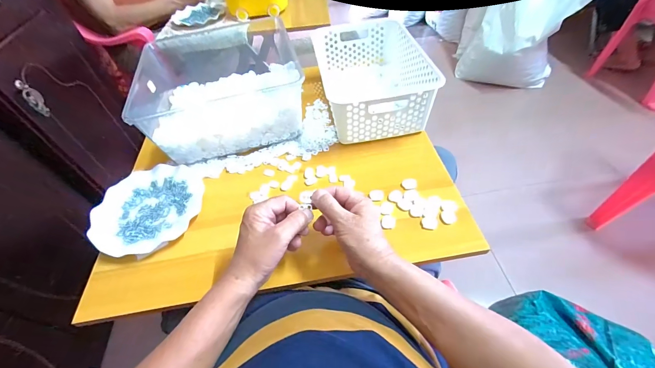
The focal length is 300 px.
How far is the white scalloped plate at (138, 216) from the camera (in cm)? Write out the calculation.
Endpoints: (94, 247), (199, 174)
True size ~ 22.6 cm
Apparent size = sqrt((199 - 94)**2 + (247 - 174)**2) = 128 px
Depth = focal length * true size / apparent size = 300 * 22.6 / 128 = 53.0 cm
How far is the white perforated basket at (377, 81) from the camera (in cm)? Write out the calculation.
Endpoints: (368, 20), (397, 136)
True size ~ 26.1 cm
Apparent size = sqrt((397 - 368)**2 + (136 - 20)**2) = 120 px
Depth = focal length * true size / apparent size = 300 * 26.1 / 120 = 65.2 cm
